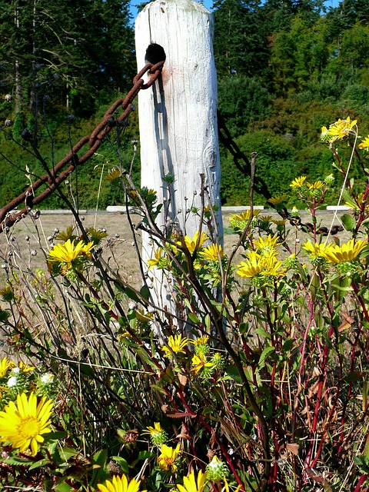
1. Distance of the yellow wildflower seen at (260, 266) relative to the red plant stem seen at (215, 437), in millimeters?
200 millimeters
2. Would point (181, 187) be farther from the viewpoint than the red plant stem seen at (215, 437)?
yes
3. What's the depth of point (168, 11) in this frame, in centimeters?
106.6 centimeters
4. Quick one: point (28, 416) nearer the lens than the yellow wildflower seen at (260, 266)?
yes
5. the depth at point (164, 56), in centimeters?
109.4 centimeters
